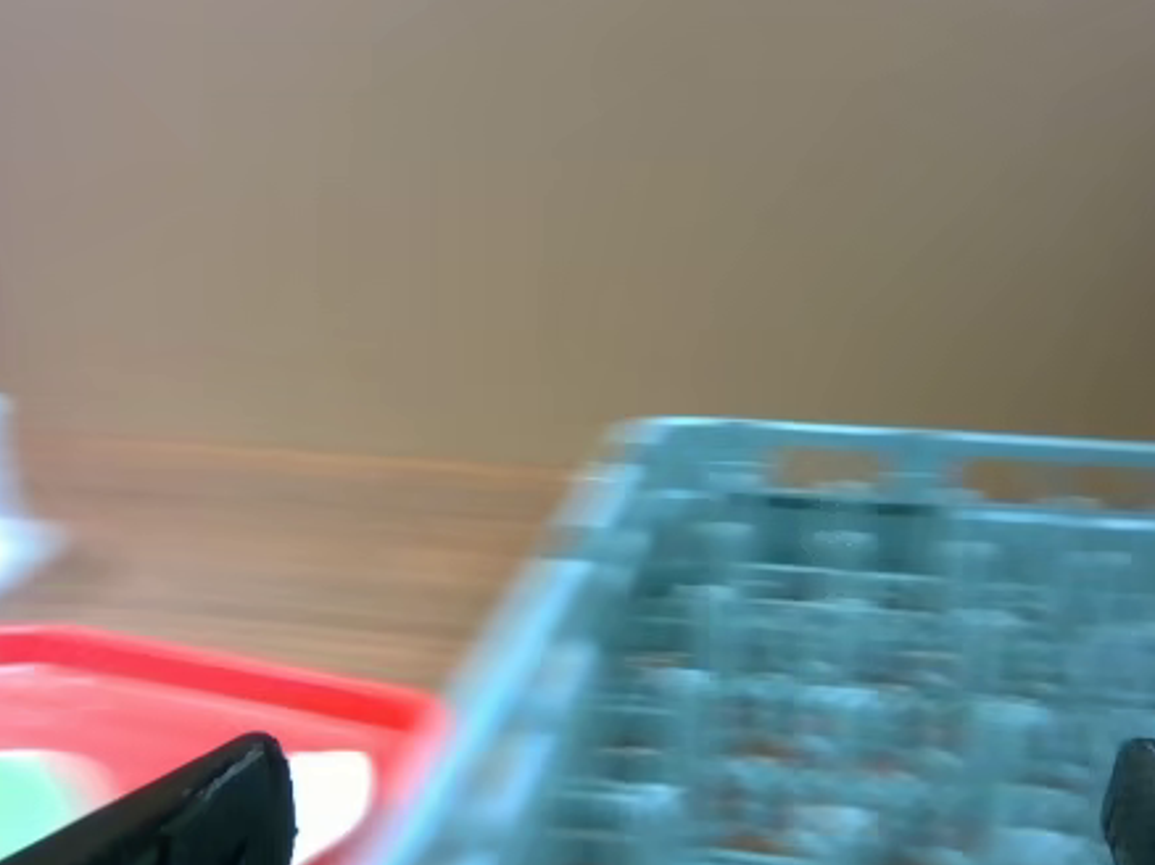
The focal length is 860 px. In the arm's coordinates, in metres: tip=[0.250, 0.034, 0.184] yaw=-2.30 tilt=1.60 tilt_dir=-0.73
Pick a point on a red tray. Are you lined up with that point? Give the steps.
Red tray: at (133, 702)
Going straight down, the gripper lands: below the picture
Offset right in the picture ≈ -0.276 m
Offset up in the picture ≈ 0.249 m
Picture right, in the arm's axes = (cos(yaw), sin(yaw)) = (cos(-2.30), sin(-2.30)) = (-0.666, -0.746)
Picture up, in the arm's axes = (-sin(yaw), cos(yaw)) = (0.746, -0.666)
Move = offset right · picture right + offset up · picture up = -0.276 · (-0.666, -0.746) + 0.249 · (0.746, -0.666) = (0.370, 0.040) m
Goal = tip + move = (0.250, 0.034) + (0.370, 0.040) = (0.620, 0.074) m
Length of the move = √(0.370² + 0.040²) = 0.372 m
Lined up (within 0.02 m)? 0.372 ≥ 0.02, so no
